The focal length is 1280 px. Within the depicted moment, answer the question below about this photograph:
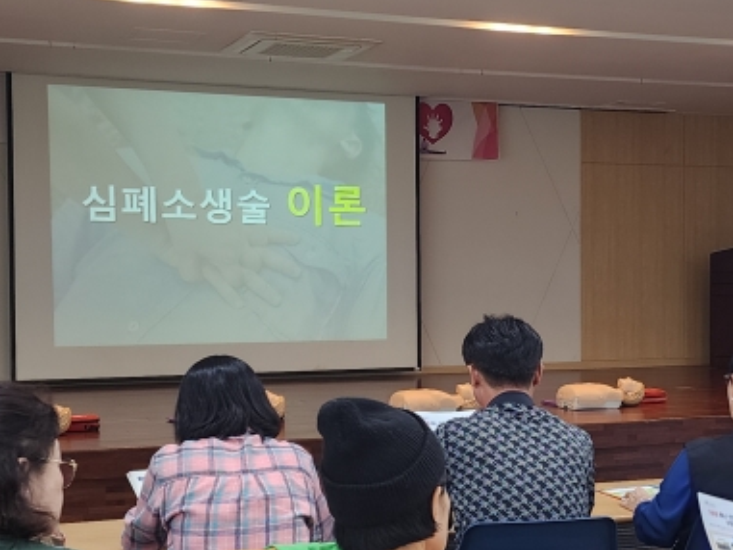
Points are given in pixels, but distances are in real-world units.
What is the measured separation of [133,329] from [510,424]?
804cm

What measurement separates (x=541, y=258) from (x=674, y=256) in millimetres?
1506

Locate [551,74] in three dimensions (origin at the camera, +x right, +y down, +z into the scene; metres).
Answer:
(1.51, -1.64, 10.45)

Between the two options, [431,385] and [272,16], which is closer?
[272,16]

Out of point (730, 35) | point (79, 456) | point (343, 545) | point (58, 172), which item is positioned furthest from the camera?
point (58, 172)

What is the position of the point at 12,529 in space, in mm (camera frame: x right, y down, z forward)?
(-514, 374, 1937)

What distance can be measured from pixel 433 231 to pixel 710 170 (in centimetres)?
308

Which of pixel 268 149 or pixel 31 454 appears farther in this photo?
pixel 268 149

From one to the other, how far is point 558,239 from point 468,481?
9286mm

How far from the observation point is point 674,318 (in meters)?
12.9

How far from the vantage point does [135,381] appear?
11.2 metres

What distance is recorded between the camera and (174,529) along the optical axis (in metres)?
3.29

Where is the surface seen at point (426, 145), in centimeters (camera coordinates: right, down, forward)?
(57, -122, 1211)

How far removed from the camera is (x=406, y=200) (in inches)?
464

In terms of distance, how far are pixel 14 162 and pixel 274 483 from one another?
8.01 m

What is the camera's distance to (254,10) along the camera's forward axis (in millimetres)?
8059

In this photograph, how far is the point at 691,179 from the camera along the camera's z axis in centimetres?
1294

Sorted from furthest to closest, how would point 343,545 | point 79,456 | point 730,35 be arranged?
point 730,35 > point 79,456 > point 343,545

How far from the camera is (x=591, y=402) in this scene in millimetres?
8401

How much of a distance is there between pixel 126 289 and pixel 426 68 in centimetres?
317

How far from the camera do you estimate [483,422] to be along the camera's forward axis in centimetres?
345

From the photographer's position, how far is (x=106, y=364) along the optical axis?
11090mm

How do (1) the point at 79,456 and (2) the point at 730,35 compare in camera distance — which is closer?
(1) the point at 79,456
